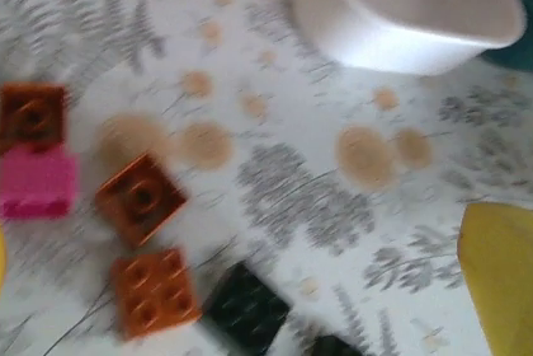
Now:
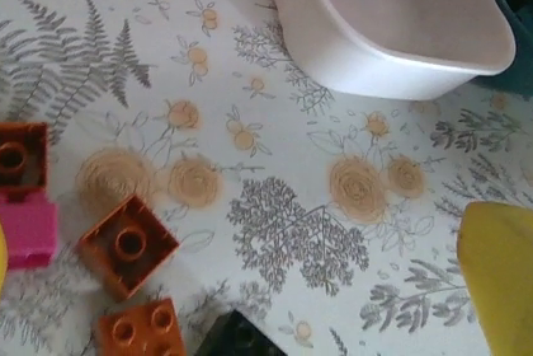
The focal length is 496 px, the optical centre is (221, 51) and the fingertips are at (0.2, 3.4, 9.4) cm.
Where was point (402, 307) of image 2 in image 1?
[406, 268]
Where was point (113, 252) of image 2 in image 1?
[127, 204]
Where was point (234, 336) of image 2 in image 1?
[240, 283]
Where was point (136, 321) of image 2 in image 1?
[148, 266]
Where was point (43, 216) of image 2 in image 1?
[63, 170]
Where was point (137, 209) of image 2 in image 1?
[149, 166]
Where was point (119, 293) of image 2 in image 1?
[134, 241]
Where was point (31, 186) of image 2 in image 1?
[51, 142]
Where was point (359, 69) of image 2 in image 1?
[367, 42]
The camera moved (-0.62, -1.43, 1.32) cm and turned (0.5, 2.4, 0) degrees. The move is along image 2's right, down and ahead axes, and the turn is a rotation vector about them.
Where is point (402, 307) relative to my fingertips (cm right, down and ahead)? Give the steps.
Match in image 1: (406, 268)
Lens distortion: small
With the camera's turn undone = (406, 268) rotated by (-0.5, -2.4, 0) degrees = (383, 270)
Disparity in y = 270 - 307 = -37 px
Pixels from centre = 270 - 51 = 219 px
Depth = (focal length * move down - pixels from centre * move ahead) / disparity = (496 * (-1.43) - 219 * 1.32) / (-37) = (-709.28 - 289.08) / (-37) = -998.36 / (-37) = 27.0 cm
Right of the camera: about 10.0 cm
Down from the camera: about 14.0 cm
Offset = (right, down, depth) - fingertips = (10.0, 14.0, 27.0) - (0.2, 3.4, 9.4) = (9.8, 10.6, 17.6) cm
Between the fingers? no
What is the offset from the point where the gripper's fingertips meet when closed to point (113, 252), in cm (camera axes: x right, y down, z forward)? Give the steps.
Match in image 1: (127, 204)
Lens distortion: small
With the camera's turn undone = (127, 204) rotated by (-0.5, -2.4, 0) degrees = (105, 210)
Disparity in y = 210 - 252 = -42 px
Pixels from centre = 210 - 51 = 159 px
Depth = (focal length * move down - pixels from centre * move ahead) / disparity = (496 * (-1.43) - 159 * 1.32) / (-42) = (-709.28 - 209.88) / (-42) = -919.16 / (-42) = 21.9 cm
Right of the camera = (x - centre x) * depth / focal length = (113 - 221) * 21.9 / 496 = -4.8 cm
Down from the camera = (y - centre y) * depth / focal length = (252 - 51) * 21.9 / 496 = 8.9 cm
Offset = (right, down, depth) - fingertips = (-4.8, 8.9, 21.9) - (0.2, 3.4, 9.4) = (-5.0, 5.5, 12.5) cm
Between the fingers? no
